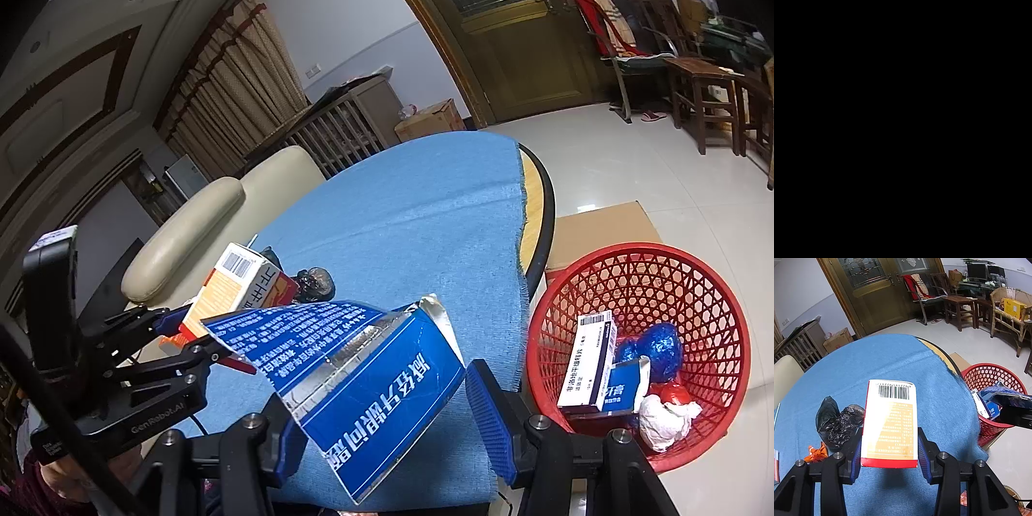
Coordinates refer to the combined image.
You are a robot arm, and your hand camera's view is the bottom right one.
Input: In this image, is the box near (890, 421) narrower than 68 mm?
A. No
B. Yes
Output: B
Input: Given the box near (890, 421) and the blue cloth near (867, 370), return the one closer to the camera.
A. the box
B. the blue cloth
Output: A
